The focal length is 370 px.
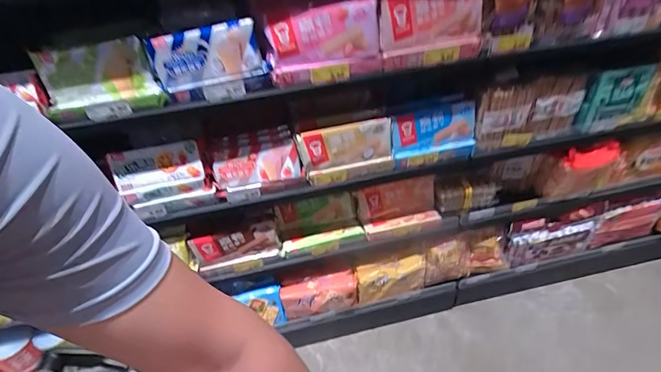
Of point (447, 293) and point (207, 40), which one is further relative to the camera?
point (447, 293)

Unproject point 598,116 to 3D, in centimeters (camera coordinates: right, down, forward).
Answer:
(77.8, -20.0, 107.5)

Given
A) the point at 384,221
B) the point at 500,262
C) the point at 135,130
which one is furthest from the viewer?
the point at 500,262

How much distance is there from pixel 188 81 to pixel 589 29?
3.162 feet

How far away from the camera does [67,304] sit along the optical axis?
0.783ft

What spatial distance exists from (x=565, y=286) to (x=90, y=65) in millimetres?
1647

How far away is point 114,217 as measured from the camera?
0.819 ft

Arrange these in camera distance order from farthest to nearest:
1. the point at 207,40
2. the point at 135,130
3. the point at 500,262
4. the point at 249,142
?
the point at 500,262 > the point at 249,142 > the point at 135,130 > the point at 207,40

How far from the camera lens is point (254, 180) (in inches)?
39.08

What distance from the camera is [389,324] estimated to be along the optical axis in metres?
1.39

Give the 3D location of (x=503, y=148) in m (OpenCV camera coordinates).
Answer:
(0.502, -0.109, 1.076)

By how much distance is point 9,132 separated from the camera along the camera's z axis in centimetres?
20.0

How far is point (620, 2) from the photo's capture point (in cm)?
88.5

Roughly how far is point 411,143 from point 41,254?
3.012 ft

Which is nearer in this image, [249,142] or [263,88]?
[263,88]

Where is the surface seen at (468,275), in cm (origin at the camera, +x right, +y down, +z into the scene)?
(50.4, 32.7, 135.7)

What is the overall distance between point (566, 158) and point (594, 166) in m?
0.10

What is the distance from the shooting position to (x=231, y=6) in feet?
2.96

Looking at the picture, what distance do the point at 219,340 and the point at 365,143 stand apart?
28.60 inches

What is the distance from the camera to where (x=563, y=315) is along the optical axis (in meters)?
1.33

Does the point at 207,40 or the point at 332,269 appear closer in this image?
the point at 207,40

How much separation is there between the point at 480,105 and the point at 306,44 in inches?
19.19

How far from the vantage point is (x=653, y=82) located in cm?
104.3
